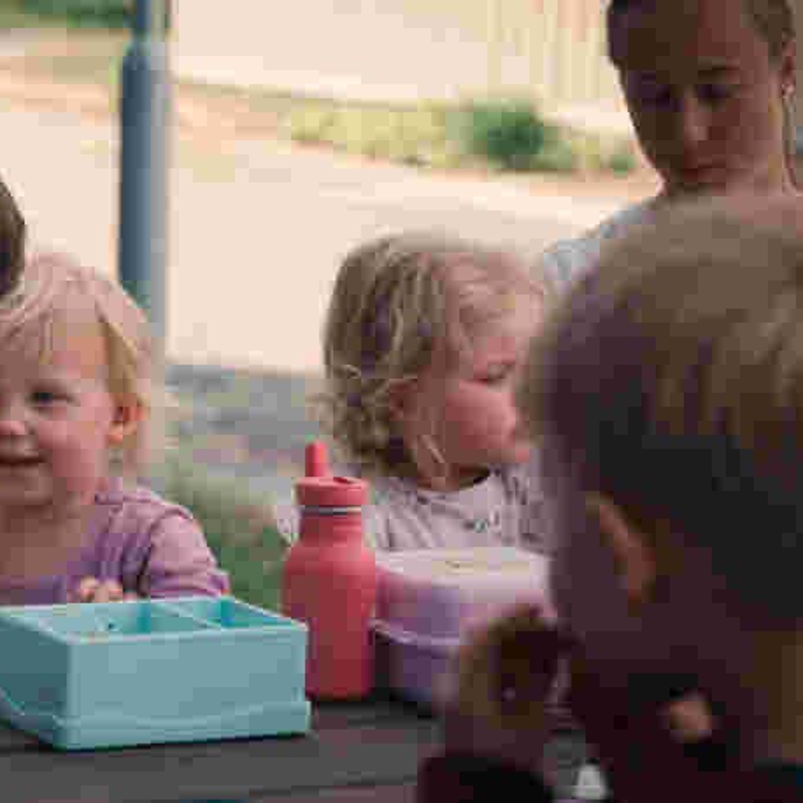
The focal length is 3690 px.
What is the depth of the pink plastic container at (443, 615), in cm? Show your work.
Edge pixels: (378, 600), (547, 600)
True span: about 12.5 cm
Span in pixels = 547 - 378 = 169 px
Depth = focal length * true span / span in pixels = 3690 * 12.5 / 169 = 272.9 cm
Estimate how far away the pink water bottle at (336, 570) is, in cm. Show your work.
Edge pixels: (324, 444), (308, 694)
True span: about 18.6 cm
Span in pixels = sqrt((324 - 308)^2 + (694 - 444)^2) = 251 px
Depth = focal length * true span / span in pixels = 3690 * 18.6 / 251 = 273.4 cm
